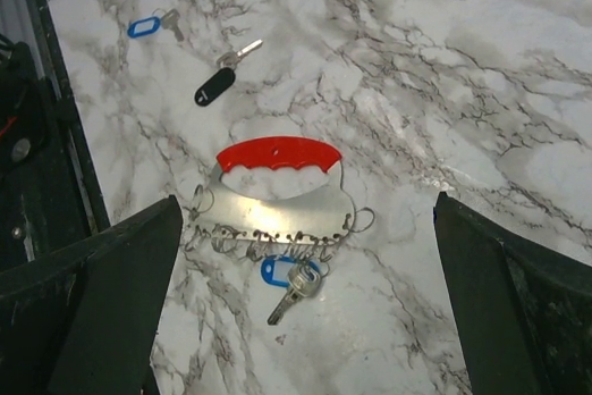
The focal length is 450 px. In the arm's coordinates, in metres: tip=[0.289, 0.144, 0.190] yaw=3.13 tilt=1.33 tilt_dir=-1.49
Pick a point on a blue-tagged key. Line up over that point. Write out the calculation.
Blue-tagged key: at (144, 27)
Spot straight below the gripper: (411, 283)
Offset right in the picture ≈ -0.282 m
Offset up in the picture ≈ 0.303 m
Picture right, in the arm's axes = (cos(yaw), sin(yaw)) = (cos(3.13), sin(3.13)) = (-1.000, 0.012)
Picture up, in the arm's axes = (-sin(yaw), cos(yaw)) = (-0.012, -1.000)
Move = offset right × picture right + offset up × picture up = -0.282 × (-1.000, 0.012) + 0.303 × (-0.012, -1.000) = (0.278, -0.306) m
Target = tip + move = (0.289, 0.144) + (0.278, -0.306) = (0.567, -0.162) m
Distance to move = √(0.278² + (-0.306)²) = 0.413 m
Lined up before the move (within 0.02 m)? 0.413 ≥ 0.02, so no
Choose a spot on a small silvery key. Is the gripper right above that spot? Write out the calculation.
Small silvery key: at (305, 280)
Spot straight below the gripper: (411, 283)
Offset right in the picture ≈ -0.076 m
Offset up in the picture ≈ 0.006 m
Picture right, in the arm's axes = (cos(yaw), sin(yaw)) = (cos(3.13), sin(3.13)) = (-1.000, 0.012)
Picture up, in the arm's axes = (-sin(yaw), cos(yaw)) = (-0.012, -1.000)
Move = offset right × picture right + offset up × picture up = -0.076 × (-1.000, 0.012) + 0.006 × (-0.012, -1.000) = (0.076, -0.007) m
Target = tip + move = (0.289, 0.144) + (0.076, -0.007) = (0.365, 0.137) m
Distance to move = √(0.076² + (-0.007)²) = 0.076 m
Lined up (within 0.02 m)? 0.076 ≥ 0.02, so no
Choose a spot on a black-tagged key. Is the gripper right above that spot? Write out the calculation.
Black-tagged key: at (210, 91)
Spot straight below the gripper: (411, 283)
Offset right in the picture ≈ -0.177 m
Offset up in the picture ≈ 0.190 m
Picture right, in the arm's axes = (cos(yaw), sin(yaw)) = (cos(3.13), sin(3.13)) = (-1.000, 0.012)
Picture up, in the arm's axes = (-sin(yaw), cos(yaw)) = (-0.012, -1.000)
Move = offset right × picture right + offset up × picture up = -0.177 × (-1.000, 0.012) + 0.190 × (-0.012, -1.000) = (0.175, -0.192) m
Target = tip + move = (0.289, 0.144) + (0.175, -0.192) = (0.464, -0.048) m
Distance to move = √(0.175² + (-0.192)²) = 0.260 m
Lined up (within 0.02 m)? 0.260 ≥ 0.02, so no
